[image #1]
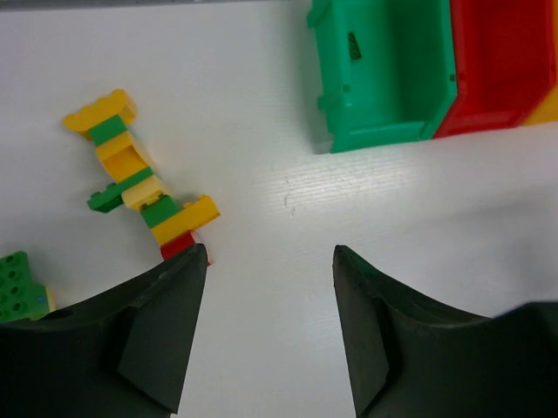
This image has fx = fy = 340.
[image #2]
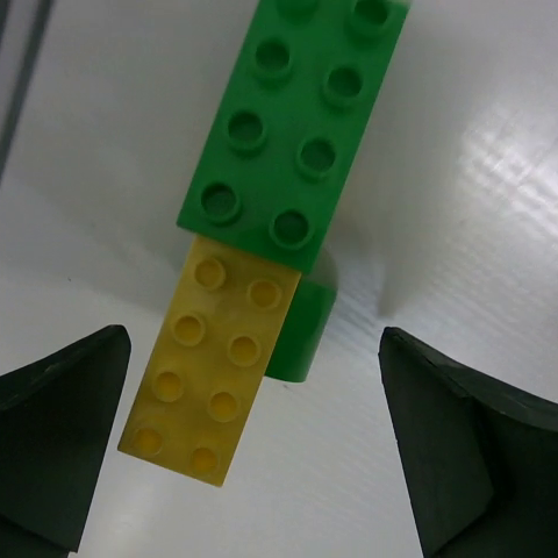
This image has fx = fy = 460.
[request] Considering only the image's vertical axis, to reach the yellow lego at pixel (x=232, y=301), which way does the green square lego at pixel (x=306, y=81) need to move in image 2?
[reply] Down.
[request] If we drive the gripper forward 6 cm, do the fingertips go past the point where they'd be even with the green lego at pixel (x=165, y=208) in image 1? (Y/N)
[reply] N.
